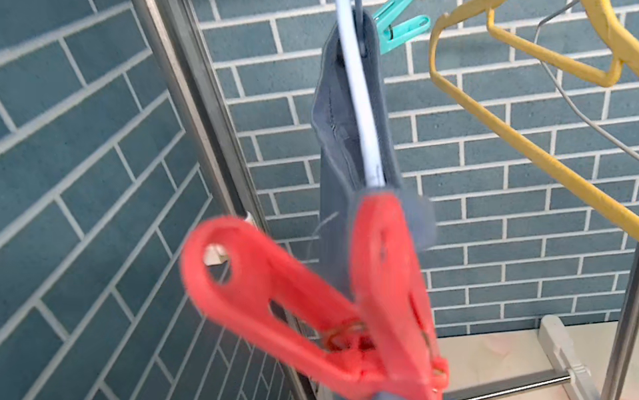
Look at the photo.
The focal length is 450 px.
**Question:** Is the point at (600,284) less than 50cm away from where the picture was taken? Write 1 for yes and 0 for no.
**Answer:** 0

**Question:** From where this photo was taken, how far away is the point at (546,271)? (in centimeters) Leave out the unit.
**Answer:** 64.8

**Question:** Need the farther of the point at (534,269) and the point at (84,15) from the camera.
**Answer:** point at (534,269)

**Question:** Can you tell how far the point at (554,309) is from the camera? (in centimeters) Leave out the unit.
**Answer:** 67.9

**Question:** Give an estimate of the distance between the point at (600,284) and the point at (546,271). (in centimeters) Leave out the unit.
**Answer:** 9.9

**Question:** So how far is the point at (554,309) from the point at (240,27)? (in centimeters) Leave out the unit.
**Answer:** 60.2

**Question:** Tell me the distance from the viewpoint to the point at (537,236). (in centimeters) Leave out the unit.
**Answer:** 62.1

